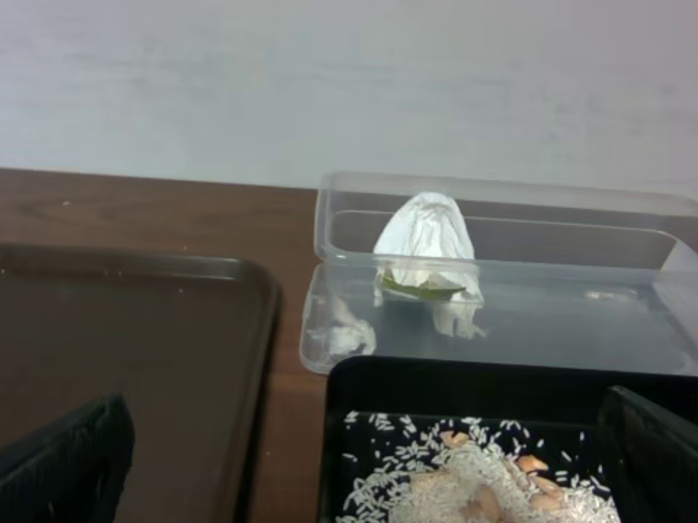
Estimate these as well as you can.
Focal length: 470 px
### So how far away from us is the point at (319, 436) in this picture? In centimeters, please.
Around 29.1 centimeters.

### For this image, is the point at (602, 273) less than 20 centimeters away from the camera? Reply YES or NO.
NO.

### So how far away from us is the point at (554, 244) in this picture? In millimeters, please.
I'd say 431 millimeters.

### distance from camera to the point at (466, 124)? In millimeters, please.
Approximately 559 millimeters.

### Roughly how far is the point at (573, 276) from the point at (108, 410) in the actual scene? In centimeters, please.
They're about 28.0 centimeters apart.

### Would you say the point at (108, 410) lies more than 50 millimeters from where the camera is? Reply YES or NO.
YES.

